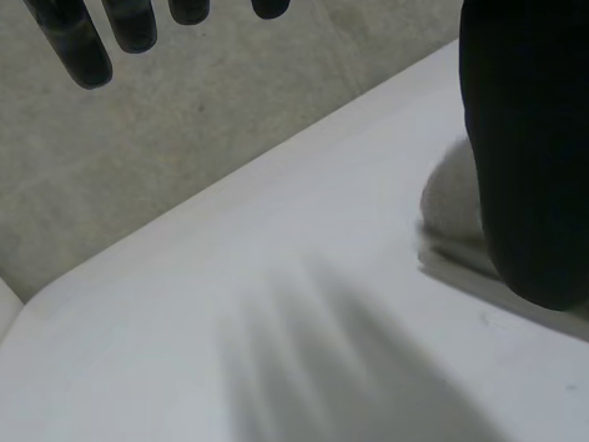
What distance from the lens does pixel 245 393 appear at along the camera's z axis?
11.42 inches

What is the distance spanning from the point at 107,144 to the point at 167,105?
0.094 metres

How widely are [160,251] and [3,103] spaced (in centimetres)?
27.7

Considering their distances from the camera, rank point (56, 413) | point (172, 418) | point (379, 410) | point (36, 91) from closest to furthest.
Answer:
point (379, 410), point (172, 418), point (56, 413), point (36, 91)

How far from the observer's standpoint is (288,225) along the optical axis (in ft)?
1.514

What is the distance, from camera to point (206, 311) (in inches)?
15.57

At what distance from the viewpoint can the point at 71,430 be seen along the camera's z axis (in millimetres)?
359

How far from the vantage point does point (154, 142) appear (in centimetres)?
65.2

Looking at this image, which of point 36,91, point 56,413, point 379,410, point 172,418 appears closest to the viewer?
point 379,410

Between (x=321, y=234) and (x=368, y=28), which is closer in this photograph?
(x=321, y=234)

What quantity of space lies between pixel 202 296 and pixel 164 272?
10.3cm

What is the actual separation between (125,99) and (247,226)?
0.268m

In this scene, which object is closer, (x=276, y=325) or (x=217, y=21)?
(x=276, y=325)

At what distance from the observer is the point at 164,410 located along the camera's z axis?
316 mm

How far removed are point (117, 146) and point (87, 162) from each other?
4.4cm

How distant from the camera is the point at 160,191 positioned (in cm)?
67.1

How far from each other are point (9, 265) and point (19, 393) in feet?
0.790

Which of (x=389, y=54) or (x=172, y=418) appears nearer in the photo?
(x=172, y=418)

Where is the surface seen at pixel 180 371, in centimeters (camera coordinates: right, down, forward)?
(-8.0, 10.5, 34.4)

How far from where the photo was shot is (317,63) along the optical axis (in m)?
0.686

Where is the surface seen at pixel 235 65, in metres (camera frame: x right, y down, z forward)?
(-0.080, -0.211, 0.656)

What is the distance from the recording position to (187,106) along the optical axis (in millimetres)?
652

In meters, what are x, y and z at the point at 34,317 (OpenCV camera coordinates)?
(-0.320, 0.119, 0.598)
